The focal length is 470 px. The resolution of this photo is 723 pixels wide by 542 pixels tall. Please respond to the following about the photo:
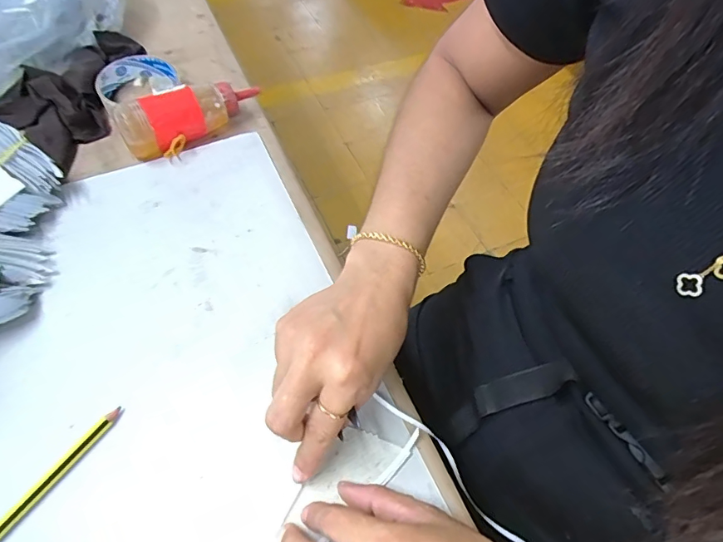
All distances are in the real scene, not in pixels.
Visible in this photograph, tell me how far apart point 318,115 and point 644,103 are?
1.564m

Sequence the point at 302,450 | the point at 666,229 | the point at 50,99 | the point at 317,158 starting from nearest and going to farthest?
1. the point at 666,229
2. the point at 302,450
3. the point at 50,99
4. the point at 317,158

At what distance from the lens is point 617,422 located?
0.307 metres

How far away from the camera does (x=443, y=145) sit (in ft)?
1.178

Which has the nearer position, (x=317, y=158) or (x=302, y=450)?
(x=302, y=450)

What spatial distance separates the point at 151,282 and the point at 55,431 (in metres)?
0.126

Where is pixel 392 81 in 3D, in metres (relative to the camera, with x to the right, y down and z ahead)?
(0.117, -0.707, 1.766)

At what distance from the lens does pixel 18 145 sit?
406 millimetres

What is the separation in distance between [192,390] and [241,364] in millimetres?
37

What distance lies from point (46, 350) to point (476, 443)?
330 mm

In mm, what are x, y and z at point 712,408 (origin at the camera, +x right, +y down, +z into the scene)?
(134, 52, 180)

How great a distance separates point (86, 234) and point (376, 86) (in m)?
1.556

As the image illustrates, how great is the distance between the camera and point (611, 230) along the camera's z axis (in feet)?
0.686

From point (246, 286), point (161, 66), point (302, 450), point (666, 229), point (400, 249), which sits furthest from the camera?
point (161, 66)

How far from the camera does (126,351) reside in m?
0.352

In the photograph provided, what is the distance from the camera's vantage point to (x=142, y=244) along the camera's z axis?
1.351ft

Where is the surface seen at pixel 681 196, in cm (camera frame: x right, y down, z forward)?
(12.7, -2.9, 18.7)

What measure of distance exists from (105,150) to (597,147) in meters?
0.443

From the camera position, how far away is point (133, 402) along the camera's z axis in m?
0.328

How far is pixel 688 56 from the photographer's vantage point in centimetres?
17.0

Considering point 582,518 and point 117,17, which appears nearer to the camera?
point 582,518

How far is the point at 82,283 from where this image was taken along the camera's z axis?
1.252 ft
